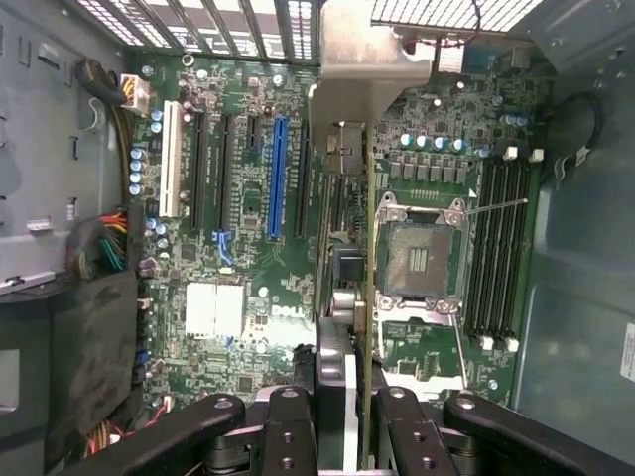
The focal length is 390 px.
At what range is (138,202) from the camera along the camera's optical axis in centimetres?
30.5

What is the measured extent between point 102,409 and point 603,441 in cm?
30.8

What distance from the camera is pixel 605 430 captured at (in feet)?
0.73

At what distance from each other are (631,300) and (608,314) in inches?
0.75

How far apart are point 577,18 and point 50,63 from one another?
0.968 feet

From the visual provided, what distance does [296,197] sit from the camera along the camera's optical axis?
0.30m

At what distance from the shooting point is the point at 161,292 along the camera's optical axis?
31.3cm

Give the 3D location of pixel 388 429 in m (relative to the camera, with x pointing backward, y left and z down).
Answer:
(-0.088, -0.016, 0.043)

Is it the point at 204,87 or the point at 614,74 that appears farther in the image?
the point at 204,87

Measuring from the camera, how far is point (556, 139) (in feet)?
0.96

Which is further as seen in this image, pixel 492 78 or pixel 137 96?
pixel 492 78

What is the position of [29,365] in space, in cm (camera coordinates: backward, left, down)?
(-19.3, 14.3, 6.1)

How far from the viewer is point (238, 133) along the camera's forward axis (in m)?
0.30

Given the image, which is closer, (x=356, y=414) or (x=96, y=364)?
(x=356, y=414)

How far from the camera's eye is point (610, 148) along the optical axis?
0.24 meters

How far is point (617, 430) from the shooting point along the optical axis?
0.700ft

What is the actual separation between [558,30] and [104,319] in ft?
1.08

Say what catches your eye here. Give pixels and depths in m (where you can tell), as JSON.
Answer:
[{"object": "CPU socket", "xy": [422, 259], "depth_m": 0.311}, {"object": "green motherboard", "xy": [248, 297], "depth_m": 0.314}, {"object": "gpu", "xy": [365, 297]}]
